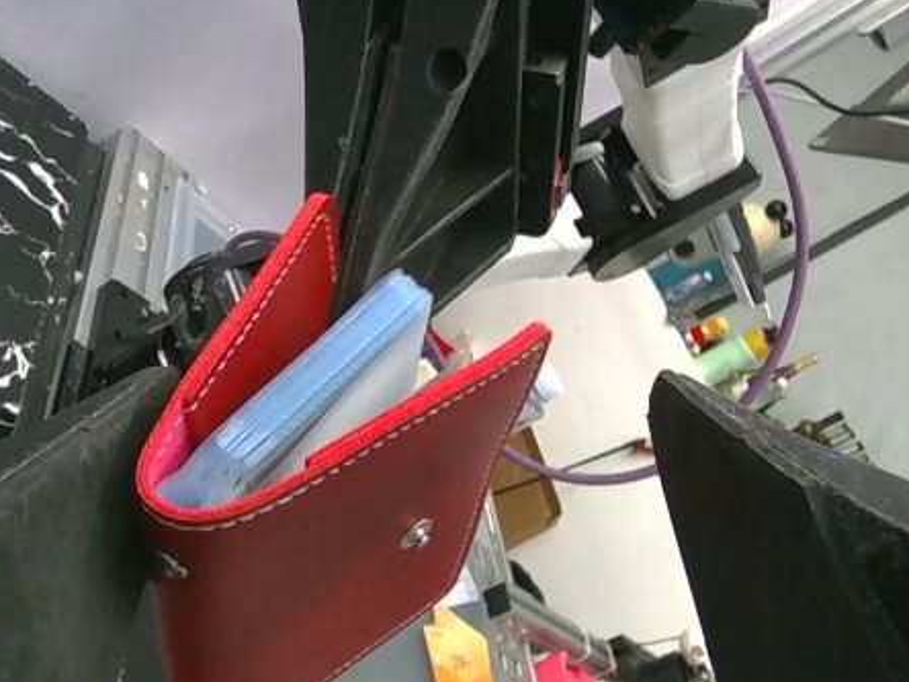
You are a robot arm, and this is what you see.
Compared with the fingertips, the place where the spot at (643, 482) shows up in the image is lower.
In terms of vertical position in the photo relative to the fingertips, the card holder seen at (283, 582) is further down.
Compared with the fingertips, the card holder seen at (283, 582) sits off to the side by 0.8 inches left.
